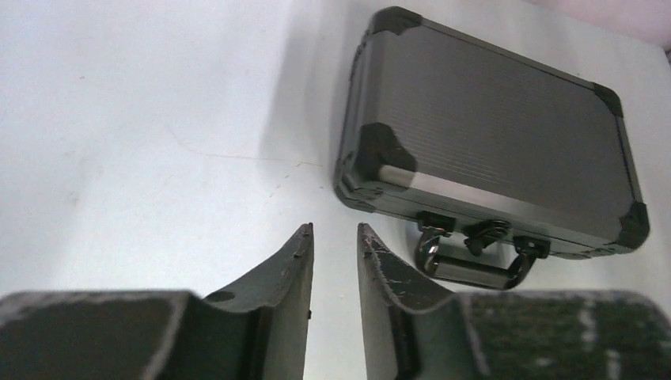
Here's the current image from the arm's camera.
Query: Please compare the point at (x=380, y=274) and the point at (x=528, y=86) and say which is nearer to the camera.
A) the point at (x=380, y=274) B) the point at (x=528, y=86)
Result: A) the point at (x=380, y=274)
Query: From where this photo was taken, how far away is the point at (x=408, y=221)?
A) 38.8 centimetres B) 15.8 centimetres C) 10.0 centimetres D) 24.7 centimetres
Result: A) 38.8 centimetres
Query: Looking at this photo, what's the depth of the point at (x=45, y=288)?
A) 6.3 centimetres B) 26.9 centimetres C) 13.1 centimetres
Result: B) 26.9 centimetres
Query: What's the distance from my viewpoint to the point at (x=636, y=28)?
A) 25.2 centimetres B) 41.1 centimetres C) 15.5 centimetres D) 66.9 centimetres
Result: D) 66.9 centimetres
